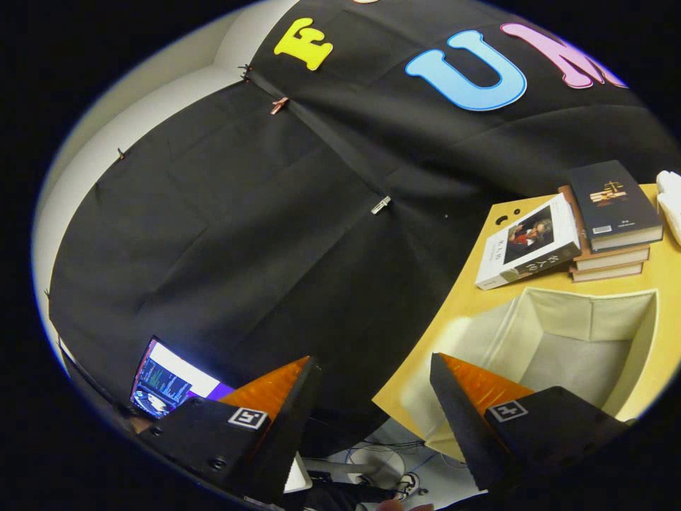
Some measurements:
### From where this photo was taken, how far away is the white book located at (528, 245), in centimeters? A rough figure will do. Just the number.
38

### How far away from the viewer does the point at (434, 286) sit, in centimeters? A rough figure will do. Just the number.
103

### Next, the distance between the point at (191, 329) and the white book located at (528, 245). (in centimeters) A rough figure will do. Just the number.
113

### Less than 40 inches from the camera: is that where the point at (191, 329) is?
yes

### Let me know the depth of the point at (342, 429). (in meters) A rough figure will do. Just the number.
0.84

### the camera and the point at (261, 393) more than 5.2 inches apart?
no

